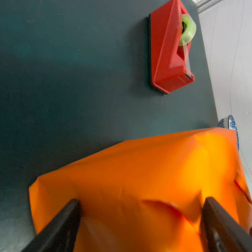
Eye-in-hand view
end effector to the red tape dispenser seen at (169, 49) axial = 25 cm
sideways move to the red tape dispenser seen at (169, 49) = Right: 6 cm
